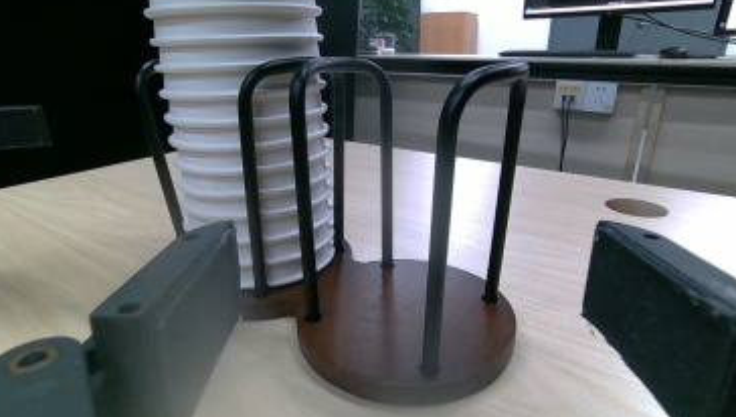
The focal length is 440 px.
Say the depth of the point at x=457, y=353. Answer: 0.189 m.
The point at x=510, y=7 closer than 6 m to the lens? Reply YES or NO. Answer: YES.
